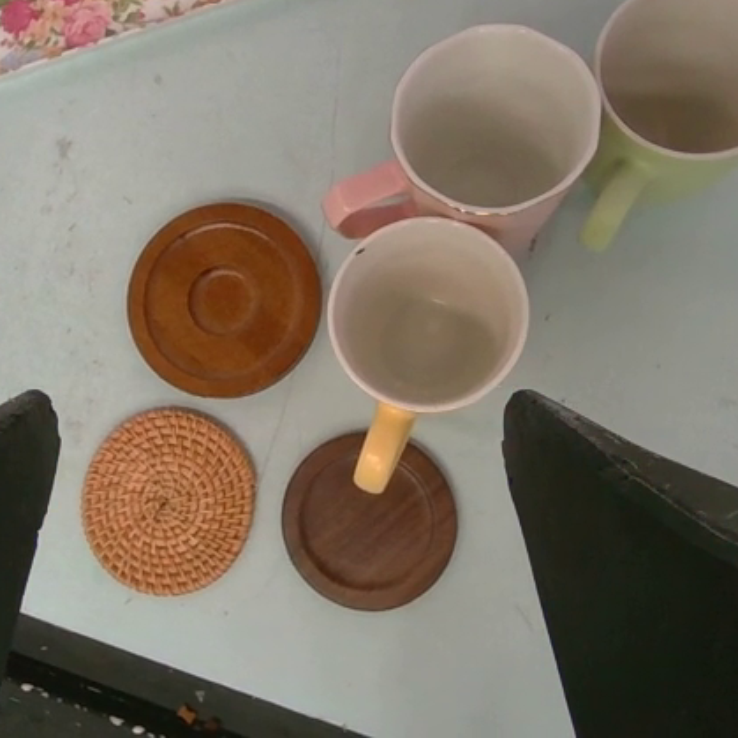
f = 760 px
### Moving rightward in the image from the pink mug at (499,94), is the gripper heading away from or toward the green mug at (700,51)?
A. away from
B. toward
B

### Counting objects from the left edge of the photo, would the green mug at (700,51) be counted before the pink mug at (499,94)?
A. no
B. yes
A

